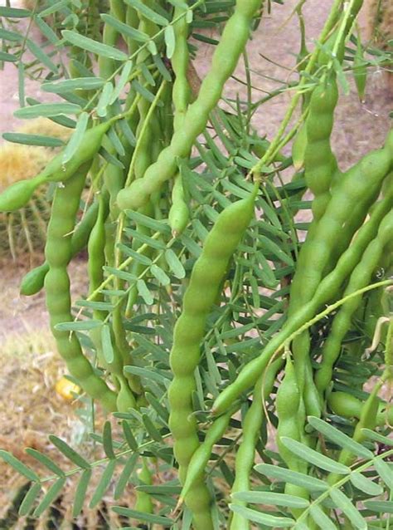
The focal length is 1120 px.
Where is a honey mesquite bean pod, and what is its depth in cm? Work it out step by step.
Pixel: (63, 288)
Edges: (58, 187), (86, 393)
Span in pixels = √((86 - 58)² + (393 - 187)²) = 208 px
Actual span ≈ 11.9 cm
Depth = focal length · actual span / span in pixels = 1120 · 11.9 / 208 = 64.1 cm
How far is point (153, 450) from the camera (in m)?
0.66
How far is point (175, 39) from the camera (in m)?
0.58
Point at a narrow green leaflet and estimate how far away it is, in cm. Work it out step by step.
Pixel: (270, 498)
Edges: (232, 494), (308, 503)
Span in pixels = √((308 - 232)² + (503 - 494)²) = 77 px
Actual span ≈ 3.7 cm
Depth = focal length · actual span / span in pixels = 1120 · 3.7 / 77 = 53.8 cm
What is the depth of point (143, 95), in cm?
59.9
